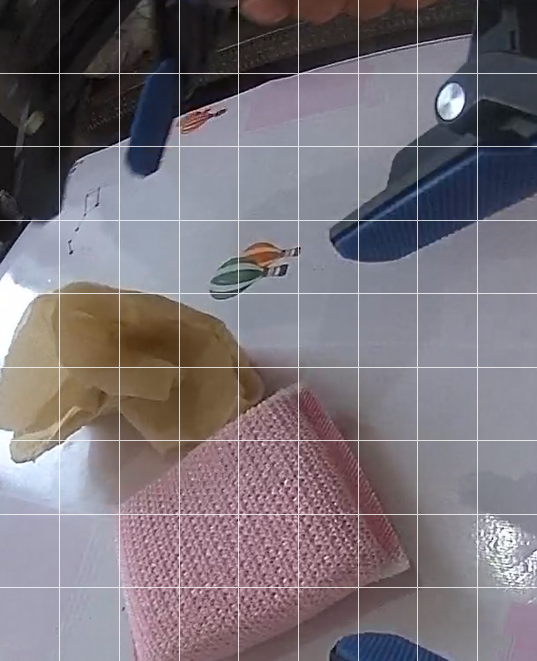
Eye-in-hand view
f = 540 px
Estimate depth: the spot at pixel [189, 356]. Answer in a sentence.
From the viewpoint of this photo, the spot at pixel [189, 356] is 10.0 in away.

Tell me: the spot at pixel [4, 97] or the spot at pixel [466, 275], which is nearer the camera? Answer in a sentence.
In this photo, of the spot at pixel [4, 97] and the spot at pixel [466, 275], the one closer to the camera is the spot at pixel [466, 275].

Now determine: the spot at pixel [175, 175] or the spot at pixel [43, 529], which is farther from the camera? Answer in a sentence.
Comparing how far the spot at pixel [175, 175] and the spot at pixel [43, 529] are from the camera, the farther is the spot at pixel [175, 175].

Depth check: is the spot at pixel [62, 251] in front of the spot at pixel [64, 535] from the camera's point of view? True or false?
False

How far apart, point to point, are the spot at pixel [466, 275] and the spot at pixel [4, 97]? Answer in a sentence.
In the real scene, the spot at pixel [466, 275] and the spot at pixel [4, 97] are separated by 43.6 in, point to point.

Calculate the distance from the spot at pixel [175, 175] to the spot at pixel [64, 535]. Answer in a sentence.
The spot at pixel [175, 175] and the spot at pixel [64, 535] sit about 11.1 in from each other.

